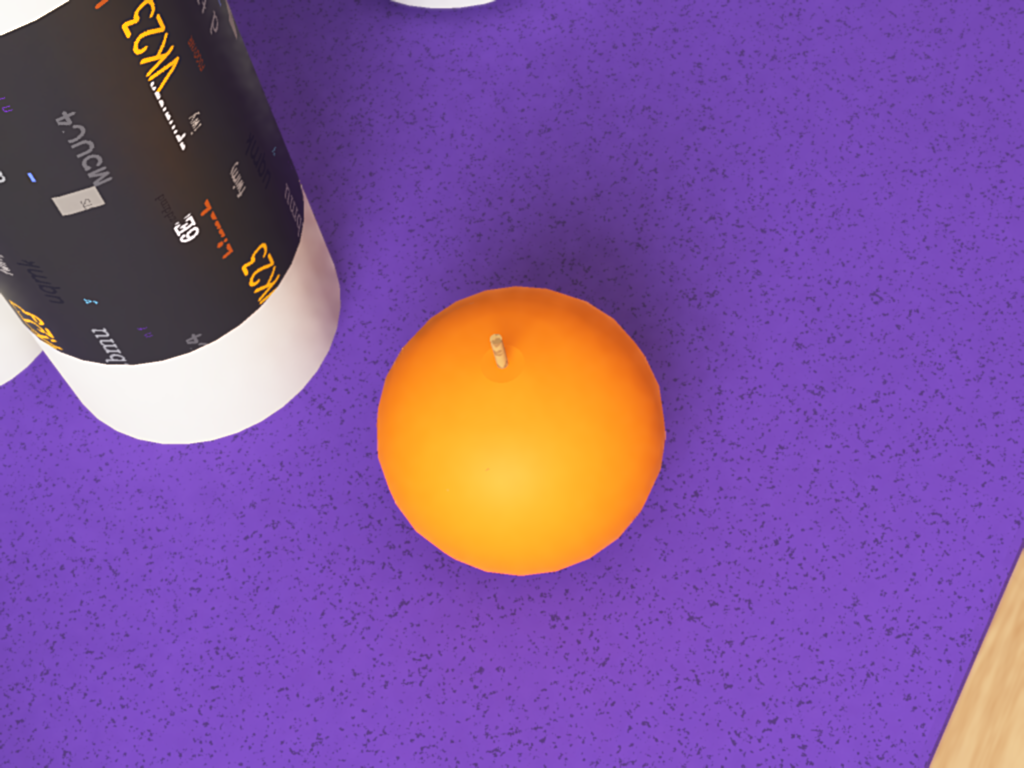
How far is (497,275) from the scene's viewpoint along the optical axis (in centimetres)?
43.1

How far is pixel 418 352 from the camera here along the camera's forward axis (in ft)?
1.174

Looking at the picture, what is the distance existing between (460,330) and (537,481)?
0.124 feet

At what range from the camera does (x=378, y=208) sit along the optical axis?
1.466 feet

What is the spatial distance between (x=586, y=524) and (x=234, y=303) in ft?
0.320

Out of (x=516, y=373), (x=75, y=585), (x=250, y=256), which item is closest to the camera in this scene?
(x=516, y=373)

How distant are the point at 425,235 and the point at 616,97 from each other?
67mm

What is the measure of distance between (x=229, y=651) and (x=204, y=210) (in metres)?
0.107

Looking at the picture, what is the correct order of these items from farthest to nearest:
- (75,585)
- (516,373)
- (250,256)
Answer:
(75,585), (250,256), (516,373)

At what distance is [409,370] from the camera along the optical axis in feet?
1.171

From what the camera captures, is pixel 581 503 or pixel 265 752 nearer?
pixel 581 503

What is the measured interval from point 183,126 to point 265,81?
0.484ft

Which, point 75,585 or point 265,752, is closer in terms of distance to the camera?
point 265,752

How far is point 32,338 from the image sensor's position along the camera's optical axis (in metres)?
0.433

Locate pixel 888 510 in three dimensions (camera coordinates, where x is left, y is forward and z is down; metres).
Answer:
(-0.088, 0.384, 0.030)

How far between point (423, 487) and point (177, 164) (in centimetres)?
8.5

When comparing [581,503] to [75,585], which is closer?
[581,503]

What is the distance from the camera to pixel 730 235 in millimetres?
427

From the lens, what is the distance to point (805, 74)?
1.477 ft

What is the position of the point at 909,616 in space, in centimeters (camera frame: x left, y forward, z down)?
(-9.0, 37.0, 5.2)

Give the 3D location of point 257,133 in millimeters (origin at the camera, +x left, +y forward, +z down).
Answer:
(56, 362, -55)

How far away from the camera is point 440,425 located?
1.136ft

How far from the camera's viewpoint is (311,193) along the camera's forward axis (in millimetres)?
452
